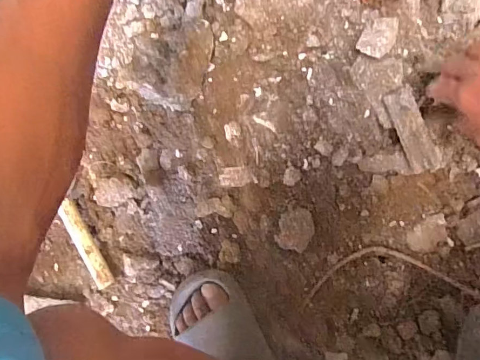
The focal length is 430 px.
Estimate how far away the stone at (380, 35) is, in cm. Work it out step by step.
Endpoints: (357, 41), (396, 40)
Real size ≈ 5.0 cm
Size in the image = √((396 - 357)² + (41 - 40)²) = 39 px
Distance from the camera = focal length · real size / size in the image = 430 · 5.0 / 39 = 55.1 cm
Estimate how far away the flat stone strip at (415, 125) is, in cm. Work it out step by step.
Endpoints: (393, 90), (432, 171)
Real size ≈ 11.0 cm
Size in the image = √((432 - 393)² + (171 - 90)²) = 90 px
Distance from the camera = focal length · real size / size in the image = 430 · 11.0 / 90 = 52.6 cm
